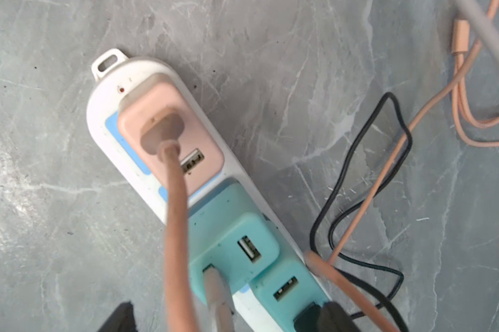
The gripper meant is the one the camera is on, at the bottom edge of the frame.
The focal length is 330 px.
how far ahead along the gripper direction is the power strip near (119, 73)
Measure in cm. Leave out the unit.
9.1

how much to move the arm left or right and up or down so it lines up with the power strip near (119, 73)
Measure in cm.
5.4 to the left, then 4.1 up

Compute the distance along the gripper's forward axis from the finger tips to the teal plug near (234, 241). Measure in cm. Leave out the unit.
4.1

